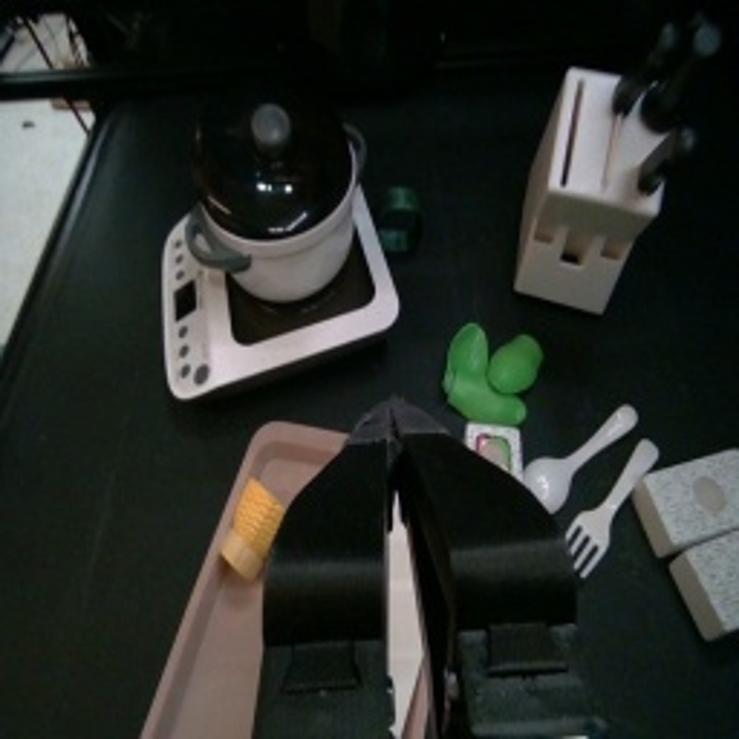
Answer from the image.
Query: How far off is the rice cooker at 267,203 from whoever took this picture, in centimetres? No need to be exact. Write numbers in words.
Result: twenty-eight centimetres
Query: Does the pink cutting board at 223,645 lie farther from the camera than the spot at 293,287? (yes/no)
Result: no
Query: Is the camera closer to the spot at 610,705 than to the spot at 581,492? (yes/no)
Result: yes
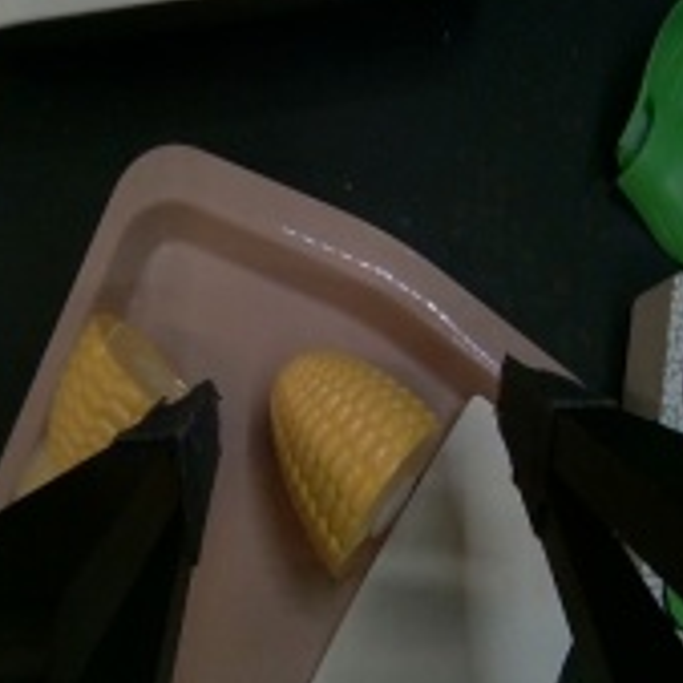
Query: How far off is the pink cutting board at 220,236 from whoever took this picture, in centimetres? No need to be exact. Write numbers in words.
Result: seventeen centimetres
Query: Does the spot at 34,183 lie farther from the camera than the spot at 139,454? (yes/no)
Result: yes
